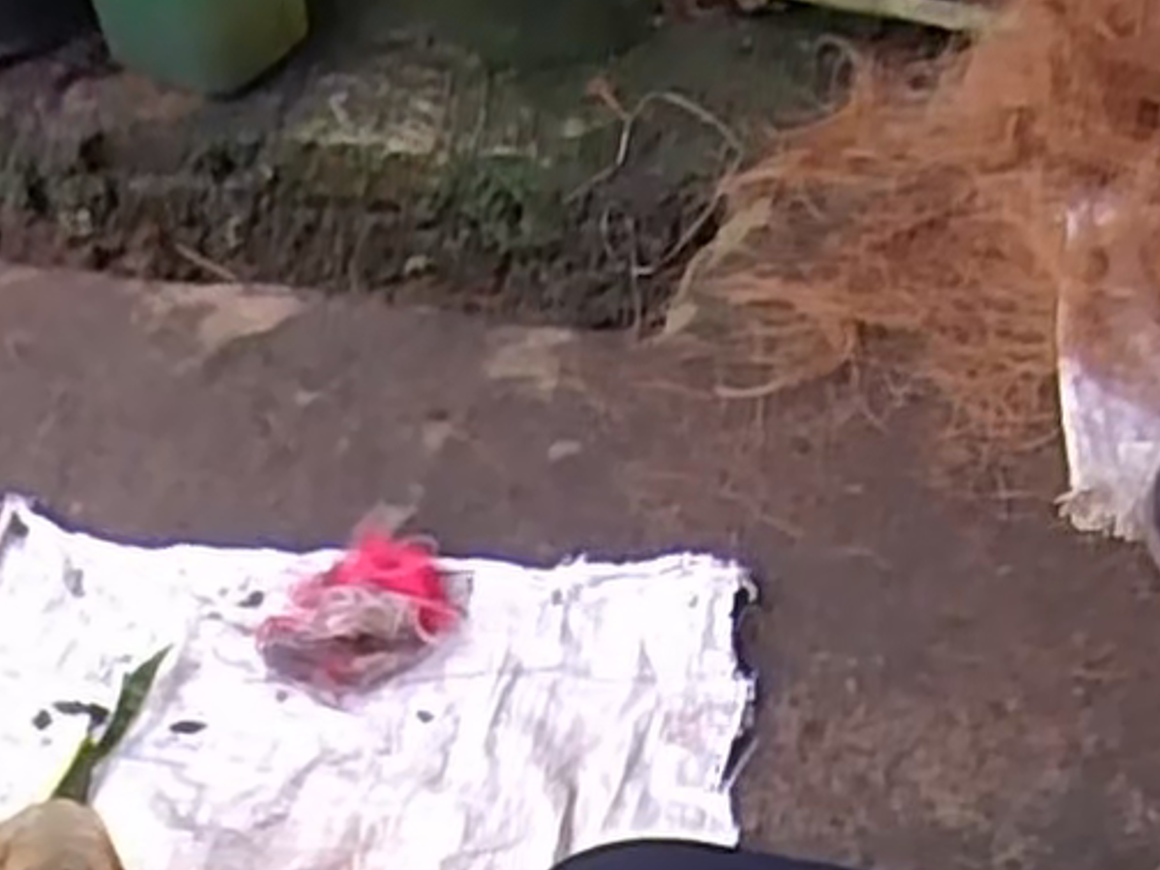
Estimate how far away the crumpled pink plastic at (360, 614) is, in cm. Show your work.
Opposite edges: (285, 679), (430, 539)
True span ~ 11.9 cm
Span in pixels = sqrt((430 - 285)**2 + (679 - 539)**2) = 202 px
Focal length ~ 1630 px
Depth = focal length * true span / span in pixels = 1630 * 11.9 / 202 = 96.0 cm
